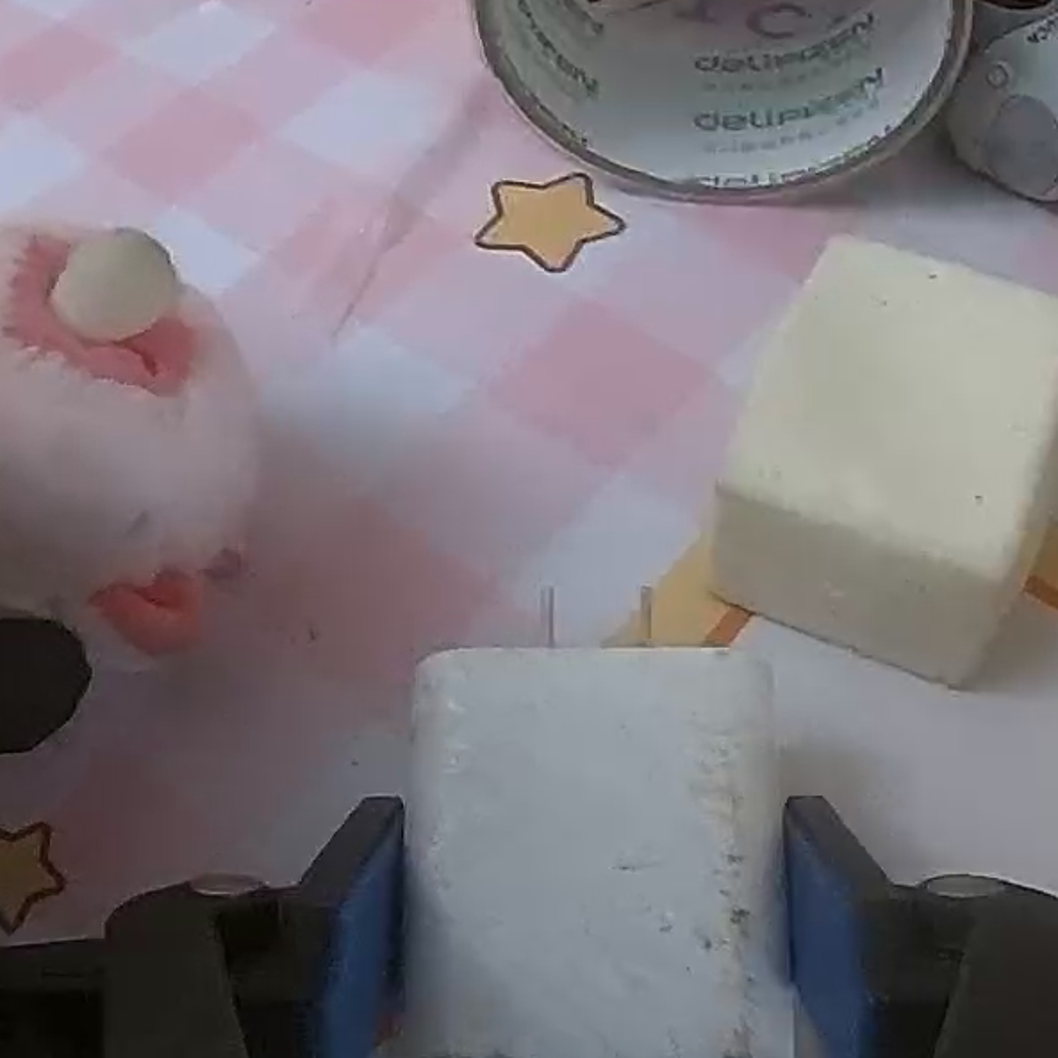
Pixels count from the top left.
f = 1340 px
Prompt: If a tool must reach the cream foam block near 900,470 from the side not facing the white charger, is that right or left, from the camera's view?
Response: right

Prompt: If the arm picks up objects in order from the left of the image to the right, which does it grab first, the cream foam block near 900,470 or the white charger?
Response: the white charger

